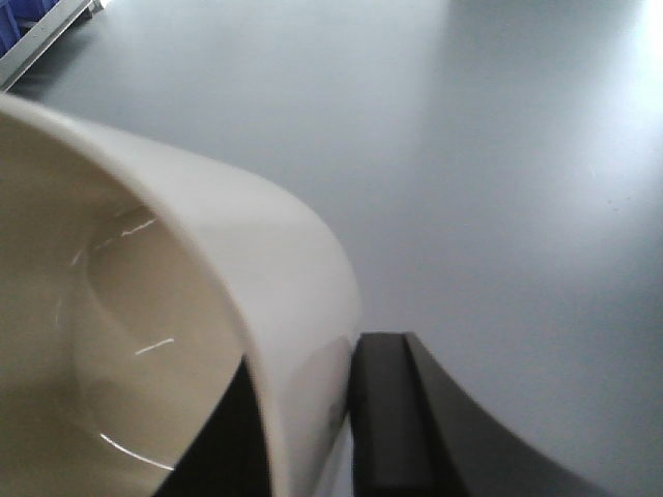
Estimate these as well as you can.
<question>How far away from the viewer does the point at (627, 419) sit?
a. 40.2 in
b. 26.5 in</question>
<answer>a</answer>
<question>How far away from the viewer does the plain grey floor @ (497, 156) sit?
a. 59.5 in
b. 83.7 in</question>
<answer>a</answer>
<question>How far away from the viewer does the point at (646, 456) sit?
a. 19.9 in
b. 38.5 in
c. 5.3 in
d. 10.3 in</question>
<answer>b</answer>
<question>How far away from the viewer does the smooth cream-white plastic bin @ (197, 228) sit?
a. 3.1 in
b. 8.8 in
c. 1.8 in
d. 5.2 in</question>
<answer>a</answer>
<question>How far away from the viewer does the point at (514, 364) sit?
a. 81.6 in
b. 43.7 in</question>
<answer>b</answer>
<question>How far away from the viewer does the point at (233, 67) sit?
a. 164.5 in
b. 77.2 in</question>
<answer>b</answer>
